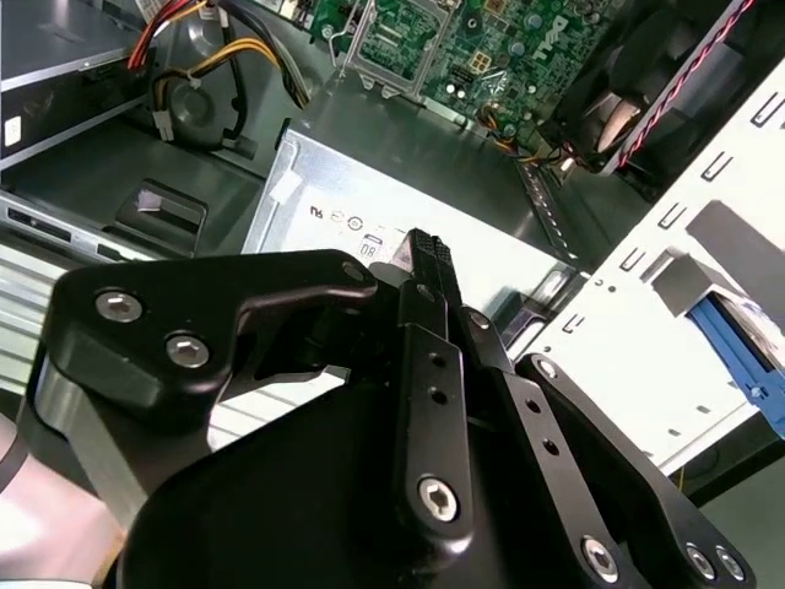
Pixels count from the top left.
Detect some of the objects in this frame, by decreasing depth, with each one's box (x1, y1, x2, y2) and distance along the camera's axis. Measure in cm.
1. multicolored wire bundle: [477, 106, 562, 164], 31.6 cm
2. blue plastic latch: [687, 294, 785, 438], 30.0 cm
3. green circuit board: [312, 0, 626, 153], 29.6 cm
4. black cooling fan: [542, 0, 785, 184], 19.2 cm

